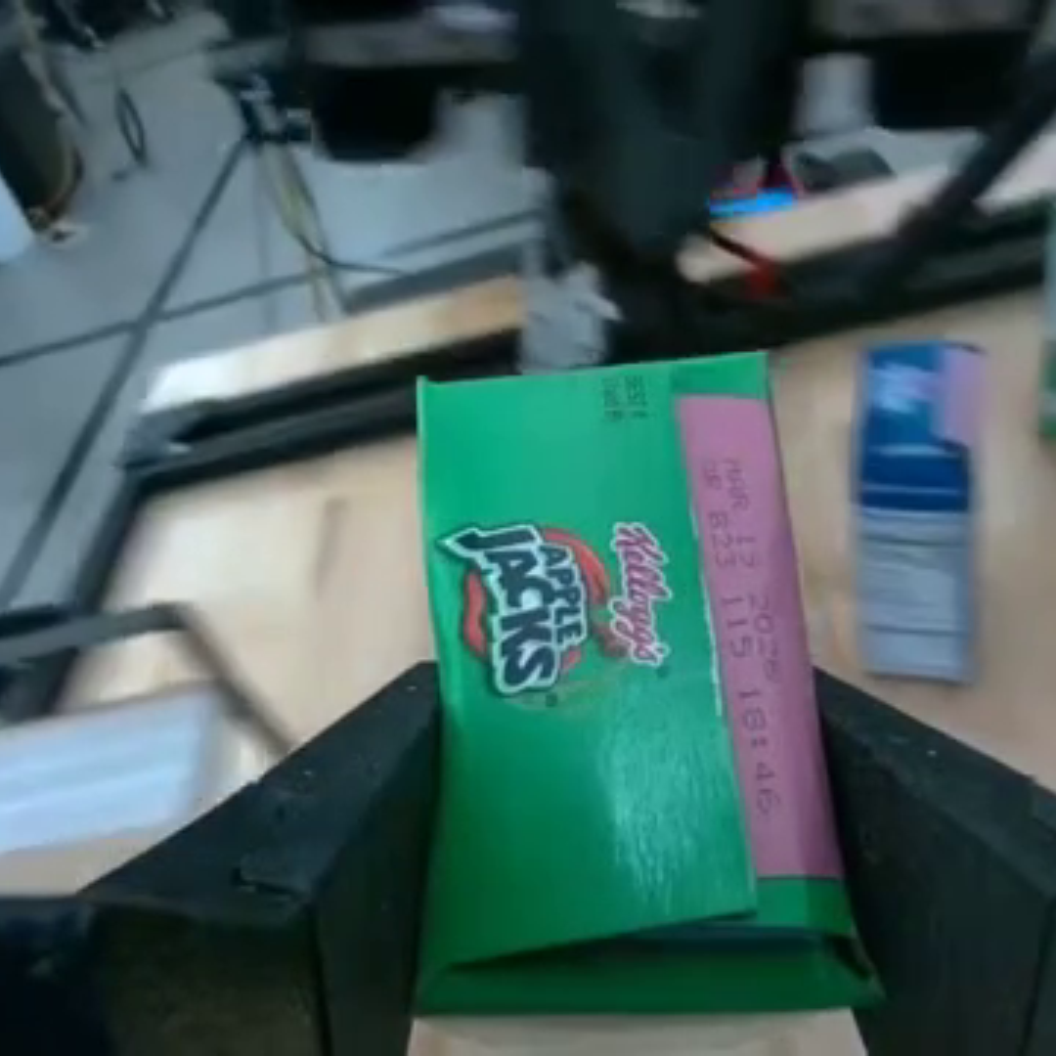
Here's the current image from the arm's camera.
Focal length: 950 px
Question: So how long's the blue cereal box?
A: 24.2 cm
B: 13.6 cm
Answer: B

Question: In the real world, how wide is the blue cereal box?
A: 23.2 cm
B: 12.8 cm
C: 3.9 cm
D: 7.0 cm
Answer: C

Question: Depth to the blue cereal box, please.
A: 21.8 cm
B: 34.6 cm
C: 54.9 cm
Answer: B

